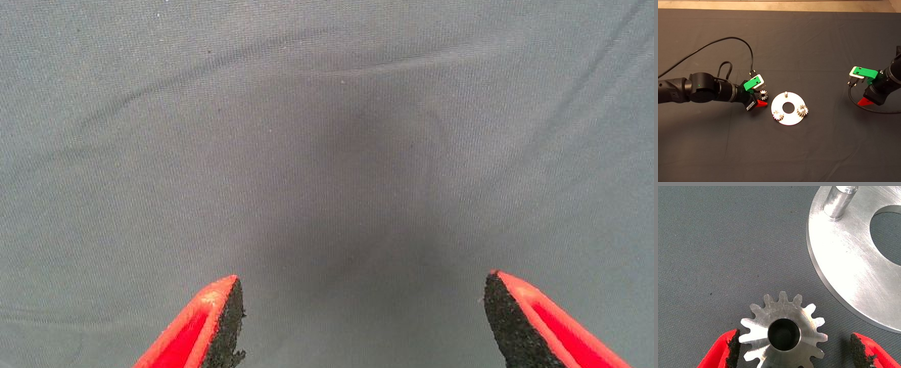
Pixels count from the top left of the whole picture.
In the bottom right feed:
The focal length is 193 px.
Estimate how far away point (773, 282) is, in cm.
12.2
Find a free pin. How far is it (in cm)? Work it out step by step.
Position in the image: (840, 195)
Edge pixels: (830, 191), (849, 202)
Span in the image = sqrt((849 - 830)**2 + (202 - 191)**2) = 22 px
True span ~ 1.4 cm
Distance from the camera = focal length * true span / span in the image = 193 * 1.4 / 22 = 12.3 cm
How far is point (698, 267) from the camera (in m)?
0.120
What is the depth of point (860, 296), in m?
0.118
